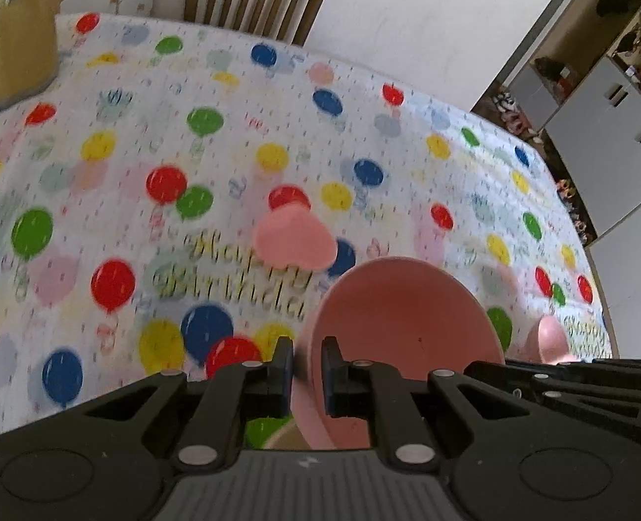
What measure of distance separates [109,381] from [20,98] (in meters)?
0.365

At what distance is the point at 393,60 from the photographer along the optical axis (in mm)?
1194

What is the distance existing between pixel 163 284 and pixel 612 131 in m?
2.572

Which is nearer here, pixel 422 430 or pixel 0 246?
pixel 422 430

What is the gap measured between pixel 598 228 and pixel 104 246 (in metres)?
2.469

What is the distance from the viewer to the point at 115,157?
1.085 ft

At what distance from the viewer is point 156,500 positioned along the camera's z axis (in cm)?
4.6

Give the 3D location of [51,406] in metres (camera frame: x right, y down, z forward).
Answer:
(-0.202, 0.111, 0.210)

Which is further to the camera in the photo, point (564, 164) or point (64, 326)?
point (564, 164)

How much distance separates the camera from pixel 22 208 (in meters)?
0.267

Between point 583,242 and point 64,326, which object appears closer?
point 64,326

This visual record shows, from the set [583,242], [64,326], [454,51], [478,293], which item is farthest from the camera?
[583,242]

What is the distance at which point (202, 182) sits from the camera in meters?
0.354

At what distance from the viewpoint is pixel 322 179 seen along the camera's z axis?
412 mm

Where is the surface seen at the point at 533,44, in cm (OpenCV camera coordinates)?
(178.4, -177.2, 230.3)

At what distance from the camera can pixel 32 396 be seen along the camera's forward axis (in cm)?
20.6

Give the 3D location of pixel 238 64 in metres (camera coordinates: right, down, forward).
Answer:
(-0.115, -0.279, 0.467)

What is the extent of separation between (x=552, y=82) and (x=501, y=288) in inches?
109.01

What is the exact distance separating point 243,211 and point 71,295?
18.0 cm

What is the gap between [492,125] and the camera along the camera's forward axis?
2.114 ft

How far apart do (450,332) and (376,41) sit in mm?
1245

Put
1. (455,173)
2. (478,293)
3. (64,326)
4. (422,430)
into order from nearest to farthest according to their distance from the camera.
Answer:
(422,430), (64,326), (478,293), (455,173)

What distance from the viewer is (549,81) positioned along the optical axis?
2.246 metres
